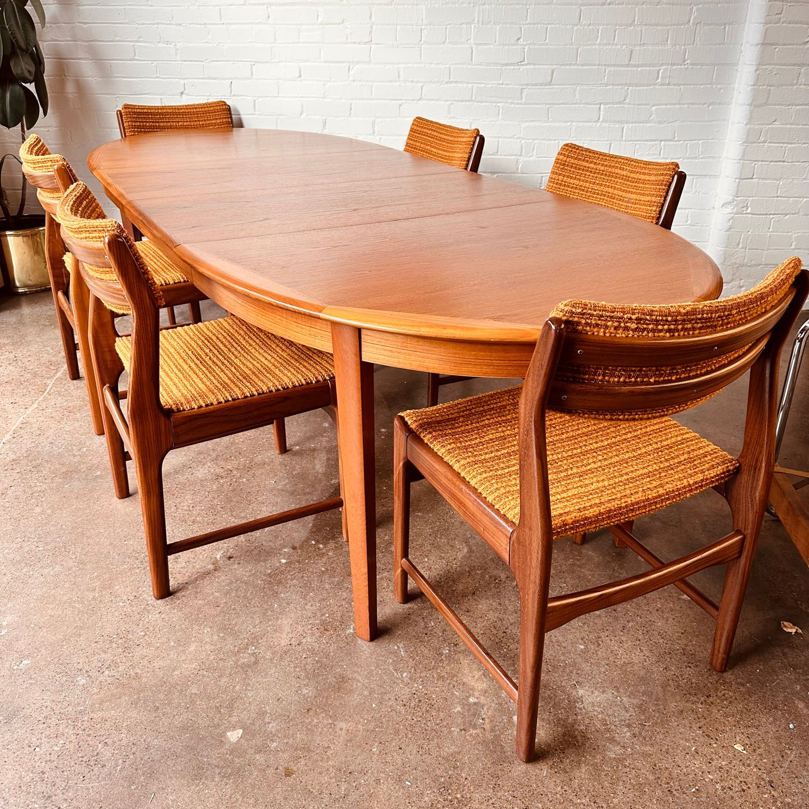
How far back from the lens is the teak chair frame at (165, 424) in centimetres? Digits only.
234
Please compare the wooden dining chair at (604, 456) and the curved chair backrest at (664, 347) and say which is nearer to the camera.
curved chair backrest
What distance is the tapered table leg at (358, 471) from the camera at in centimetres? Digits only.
223
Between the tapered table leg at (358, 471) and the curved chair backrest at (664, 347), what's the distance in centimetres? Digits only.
70
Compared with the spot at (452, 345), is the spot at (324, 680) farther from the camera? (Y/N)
Y
